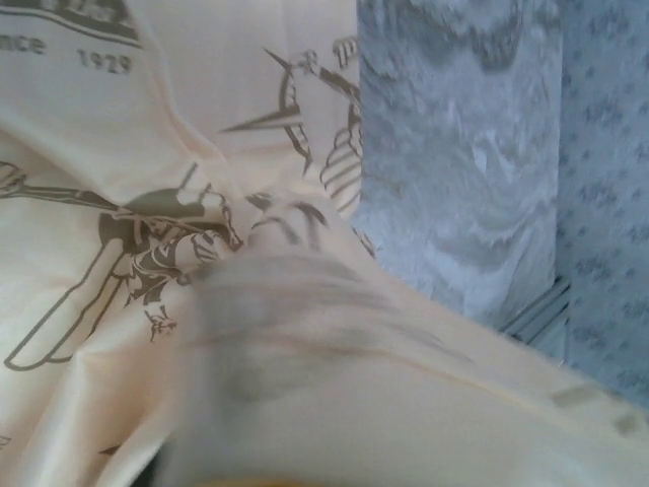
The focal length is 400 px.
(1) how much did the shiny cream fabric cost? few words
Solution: can't tell from the photo
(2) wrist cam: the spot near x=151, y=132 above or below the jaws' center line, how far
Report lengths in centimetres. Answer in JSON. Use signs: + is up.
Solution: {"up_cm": 4.3}
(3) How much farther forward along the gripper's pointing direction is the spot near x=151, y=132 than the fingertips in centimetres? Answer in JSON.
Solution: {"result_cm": 9.4}
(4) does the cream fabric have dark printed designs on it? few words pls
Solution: yes, it does
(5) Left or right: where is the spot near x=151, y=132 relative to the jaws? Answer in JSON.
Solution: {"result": "left"}
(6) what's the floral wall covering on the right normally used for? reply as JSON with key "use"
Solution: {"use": "covering and decorating walls"}
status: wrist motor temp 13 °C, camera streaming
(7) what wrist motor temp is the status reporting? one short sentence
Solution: The wrist motor temp is reported as 13 °C.
